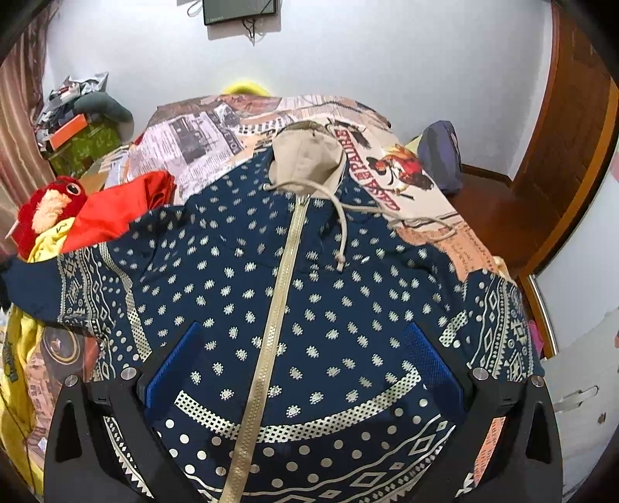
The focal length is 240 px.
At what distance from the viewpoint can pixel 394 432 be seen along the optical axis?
0.148 meters

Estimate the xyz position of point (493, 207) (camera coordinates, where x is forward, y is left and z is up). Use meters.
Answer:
(1.223, -1.316, 0.333)

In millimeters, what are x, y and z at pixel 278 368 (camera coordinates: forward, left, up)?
(187, 20, -97)

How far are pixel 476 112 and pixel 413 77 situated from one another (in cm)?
53.8

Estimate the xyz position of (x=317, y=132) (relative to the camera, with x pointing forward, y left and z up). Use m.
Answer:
(0.449, -0.033, 0.258)

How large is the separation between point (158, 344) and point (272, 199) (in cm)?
21.4

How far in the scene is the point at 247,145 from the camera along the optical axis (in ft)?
1.713

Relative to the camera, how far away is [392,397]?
0.173m

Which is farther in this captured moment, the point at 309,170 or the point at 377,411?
the point at 309,170

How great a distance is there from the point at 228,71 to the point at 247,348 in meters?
1.477

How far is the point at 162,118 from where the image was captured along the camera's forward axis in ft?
1.665

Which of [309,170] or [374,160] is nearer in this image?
[309,170]

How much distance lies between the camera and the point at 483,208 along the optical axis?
3.958 feet

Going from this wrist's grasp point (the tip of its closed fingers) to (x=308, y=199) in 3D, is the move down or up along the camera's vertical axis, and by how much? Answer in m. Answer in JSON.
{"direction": "up", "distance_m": 0.103}

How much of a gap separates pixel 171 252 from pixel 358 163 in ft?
1.295

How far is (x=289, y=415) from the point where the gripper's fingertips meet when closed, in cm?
9.3

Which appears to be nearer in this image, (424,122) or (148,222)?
(148,222)

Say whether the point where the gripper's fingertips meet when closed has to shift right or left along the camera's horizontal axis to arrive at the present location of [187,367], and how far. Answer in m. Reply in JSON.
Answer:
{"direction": "left", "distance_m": 0.049}

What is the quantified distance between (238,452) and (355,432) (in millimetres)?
92

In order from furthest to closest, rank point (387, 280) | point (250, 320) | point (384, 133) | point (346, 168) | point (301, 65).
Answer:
point (301, 65) > point (384, 133) > point (346, 168) > point (387, 280) > point (250, 320)

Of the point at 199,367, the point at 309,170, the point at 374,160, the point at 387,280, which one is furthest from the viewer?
the point at 374,160

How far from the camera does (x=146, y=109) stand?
3.742 ft

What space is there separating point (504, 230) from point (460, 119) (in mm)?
788

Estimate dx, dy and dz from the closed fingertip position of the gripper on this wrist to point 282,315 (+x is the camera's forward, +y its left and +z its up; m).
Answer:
(0.094, 0.020, -0.020)

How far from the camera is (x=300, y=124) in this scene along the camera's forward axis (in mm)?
445

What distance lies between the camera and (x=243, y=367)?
186 millimetres

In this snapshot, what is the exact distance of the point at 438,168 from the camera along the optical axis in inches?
45.63
